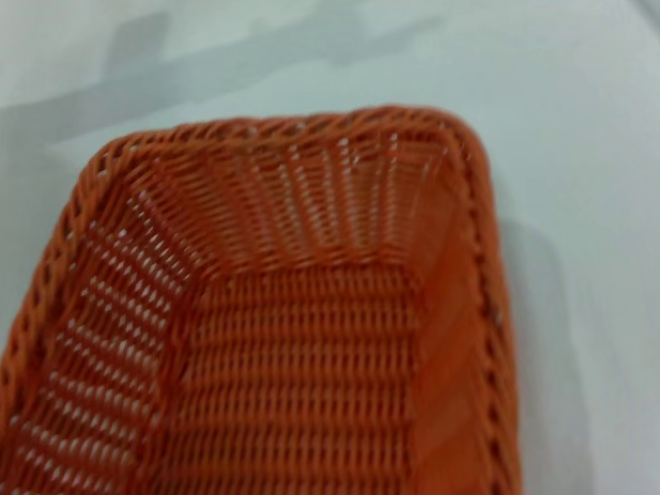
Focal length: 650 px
Point x=148, y=428 is how far from the camera? [centimetres]
31.6 cm

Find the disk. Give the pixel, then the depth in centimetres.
Not visible

point x=470, y=6 vs the orange basket located at x=293, y=341, which is further away
Point x=470, y=6

